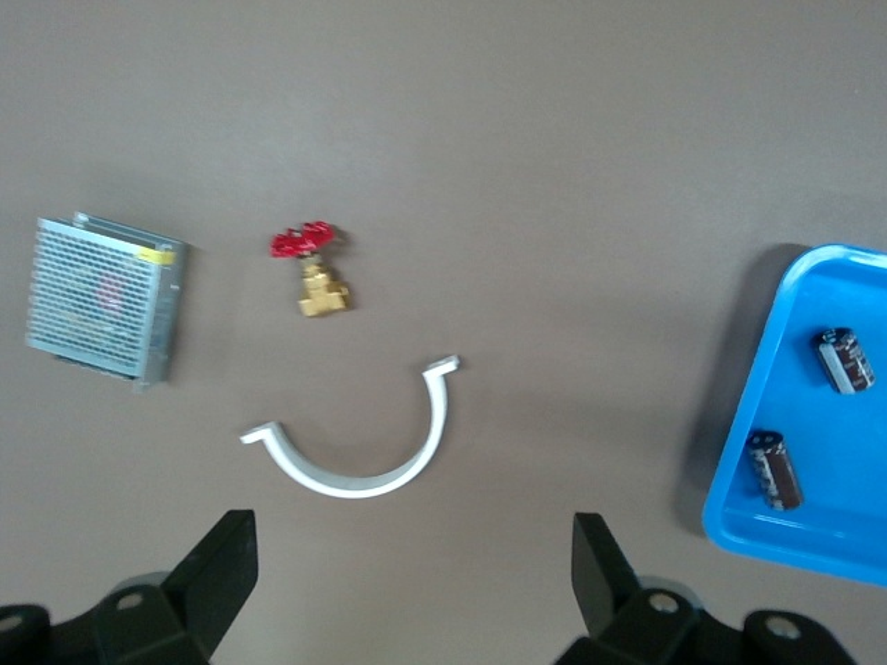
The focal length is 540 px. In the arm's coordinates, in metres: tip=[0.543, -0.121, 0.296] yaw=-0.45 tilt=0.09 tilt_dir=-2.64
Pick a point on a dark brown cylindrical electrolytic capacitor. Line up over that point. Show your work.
Dark brown cylindrical electrolytic capacitor: pixel (774, 470)
Where the gripper would land: (454, 355)
Offset right in the picture: about 0.262 m
Offset up in the picture: about -0.097 m
Picture right, in the arm's axes = (cos(yaw), sin(yaw)) = (cos(-0.45), sin(-0.45)) = (0.900, -0.435)
Picture up, in the arm's axes = (-sin(yaw), cos(yaw)) = (0.435, 0.900)
Move = offset right * picture right + offset up * picture up = 0.262 * (0.900, -0.435) + (-0.097) * (0.435, 0.900) = (0.194, -0.201) m
Goal = tip + move = (0.543, -0.121) + (0.194, -0.201) = (0.737, -0.322) m
Distance to move = sqrt(0.194^2 + (-0.201)^2) = 0.279 m
Lined up before moving (within 0.02 m)? 0.279 >= 0.02, so no
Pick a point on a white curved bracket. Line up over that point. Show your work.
White curved bracket: pixel (291, 460)
Where the gripper would land: (454, 355)
Offset right in the picture: about -0.144 m
Offset up in the picture: about -0.092 m
Picture right, in the arm's axes = (cos(yaw), sin(yaw)) = (cos(-0.45), sin(-0.45)) = (0.900, -0.435)
Picture up, in the arm's axes = (-sin(yaw), cos(yaw)) = (0.435, 0.900)
Move = offset right * picture right + offset up * picture up = -0.144 * (0.900, -0.435) + (-0.092) * (0.435, 0.900) = (-0.170, -0.020) m
Goal = tip + move = (0.543, -0.121) + (-0.170, -0.020) = (0.373, -0.141) m
Distance to move = sqrt((-0.170)^2 + (-0.020)^2) = 0.171 m
Lined up before moving (within 0.02 m)? 0.171 >= 0.02, so no
